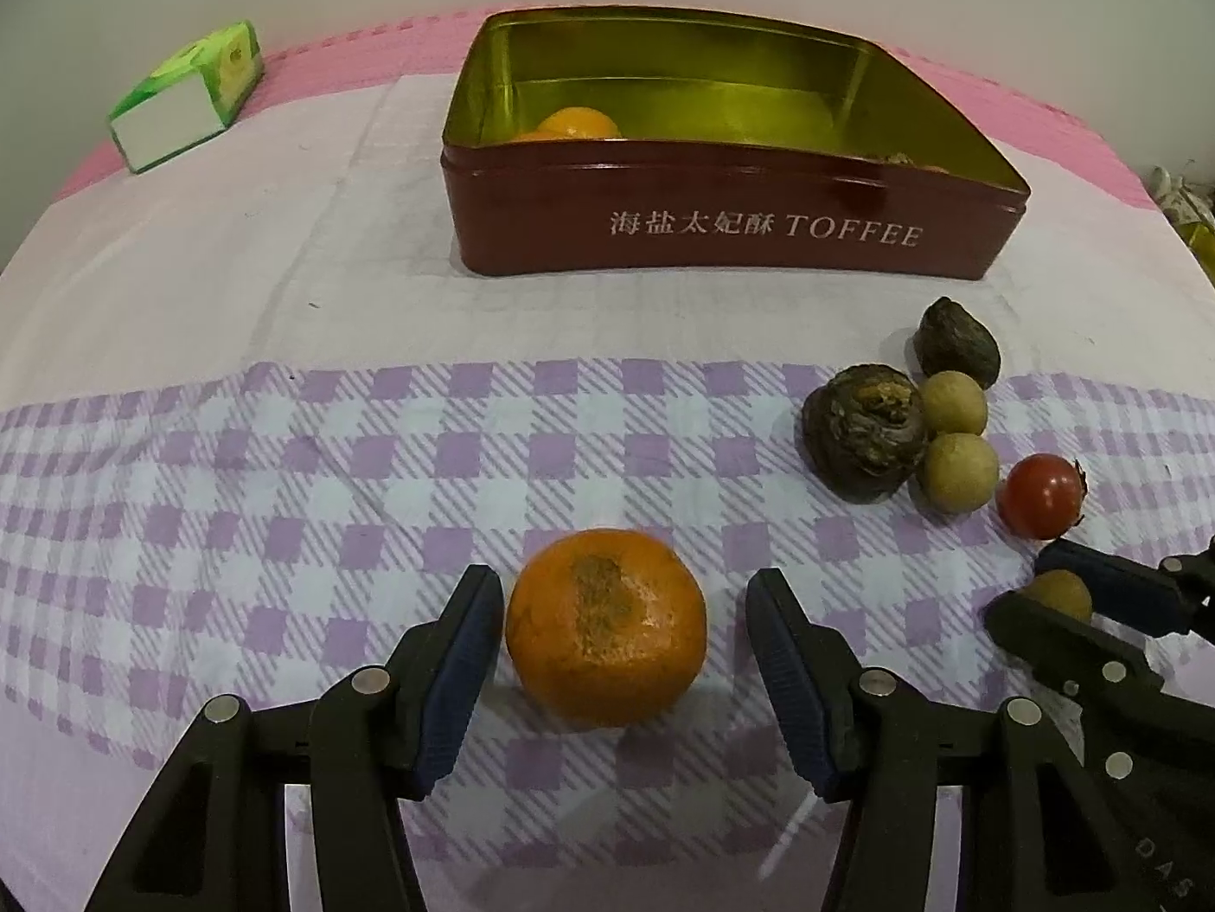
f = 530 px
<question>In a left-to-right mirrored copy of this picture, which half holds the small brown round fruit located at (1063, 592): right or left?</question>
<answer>left</answer>
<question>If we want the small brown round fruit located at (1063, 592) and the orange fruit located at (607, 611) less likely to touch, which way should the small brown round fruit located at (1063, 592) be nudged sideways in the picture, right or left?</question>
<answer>right</answer>
